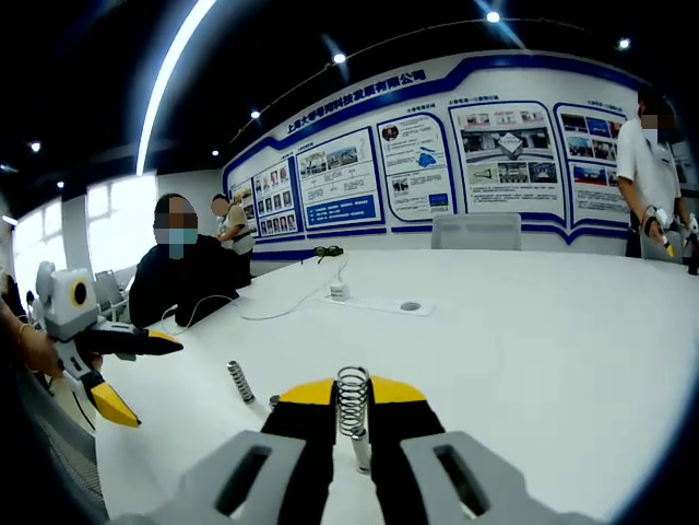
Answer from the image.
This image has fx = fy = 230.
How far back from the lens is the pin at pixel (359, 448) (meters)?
0.126 m
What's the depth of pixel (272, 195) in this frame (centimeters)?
327.0 cm
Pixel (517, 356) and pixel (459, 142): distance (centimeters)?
202.7 cm
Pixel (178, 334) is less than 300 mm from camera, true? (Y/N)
N
